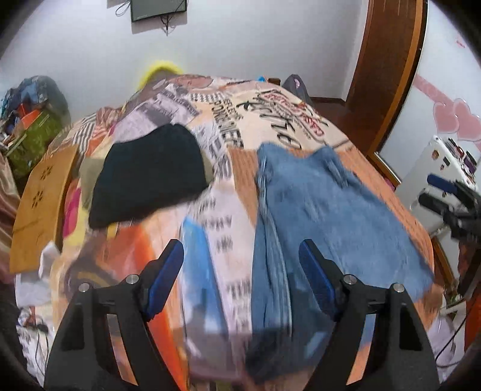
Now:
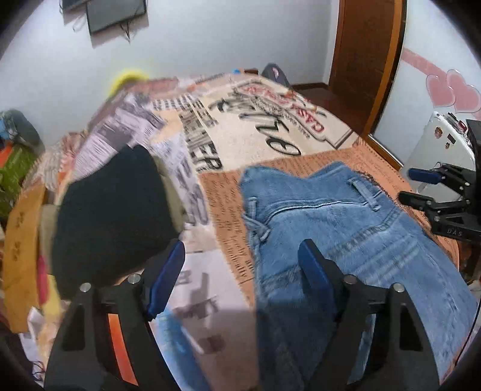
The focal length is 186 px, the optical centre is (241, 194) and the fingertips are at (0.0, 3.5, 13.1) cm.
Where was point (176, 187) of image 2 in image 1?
[208, 156]
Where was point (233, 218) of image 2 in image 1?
[247, 178]
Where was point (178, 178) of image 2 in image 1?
[210, 150]
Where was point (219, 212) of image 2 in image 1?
[238, 173]
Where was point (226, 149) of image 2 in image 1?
[247, 136]
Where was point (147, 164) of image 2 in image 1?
[189, 137]
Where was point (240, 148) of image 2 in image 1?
[257, 137]
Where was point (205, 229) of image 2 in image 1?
[228, 182]
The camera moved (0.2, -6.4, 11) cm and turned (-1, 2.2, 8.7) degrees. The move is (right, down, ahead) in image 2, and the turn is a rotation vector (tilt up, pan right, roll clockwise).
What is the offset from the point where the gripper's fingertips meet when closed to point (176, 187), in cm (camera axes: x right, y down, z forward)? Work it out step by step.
In image 1: (208, 156)
Lens distortion: small
Without the rotation = (208, 156) rotated by (1, -2.2, -8.7) degrees = (195, 158)
Shift in y = 158 − 187 = -29 px
Pixels from centre = 158 − 194 = -36 px
Depth = (focal length × move down − pixels from centre × move ahead) / shift = (186 × (-6.4) − (-36) × 11) / (-29) = (-1190.4 − (-396)) / (-29) = -794.4 / (-29) = 27.4 cm
Right of the camera ≈ -10.1 cm
Down from the camera ≈ -1.1 cm
Offset = (right, down, depth) − fingertips = (-10.1, -1.1, 27.4) − (0.0, 3.5, 13.1) = (-10.1, -4.6, 14.3) cm
Would the fingertips close on that exact spot? no
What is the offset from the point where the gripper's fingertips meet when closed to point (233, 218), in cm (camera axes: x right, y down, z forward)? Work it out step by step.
In image 1: (247, 178)
Lens distortion: small
Without the rotation = (247, 178) rotated by (1, -2.2, -8.7) degrees = (237, 175)
Shift in y = 175 − 218 = -43 px
Pixels from centre = 175 − 194 = -19 px
Depth = (focal length × move down − pixels from centre × move ahead) / shift = (186 × (-6.4) − (-19) × 11) / (-43) = (-1190.4 − (-209)) / (-43) = -981.4 / (-43) = 22.8 cm
Right of the camera = (x − centre x) × depth / focal length = (233 − 241) × 22.8 / 186 = -1.0 cm
Down from the camera = (y − centre y) × depth / focal length = (218 − 194) × 22.8 / 186 = 2.9 cm
Offset = (right, down, depth) − fingertips = (-1.0, 2.9, 22.8) − (0.0, 3.5, 13.1) = (-1.0, -0.6, 9.7) cm
Would the fingertips close on that exact spot? no
